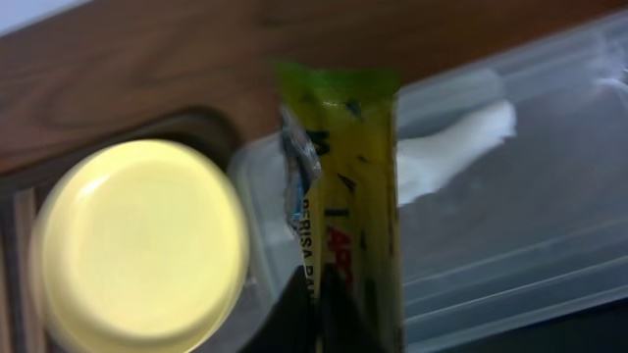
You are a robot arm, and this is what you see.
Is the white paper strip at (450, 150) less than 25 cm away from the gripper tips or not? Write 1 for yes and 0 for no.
1

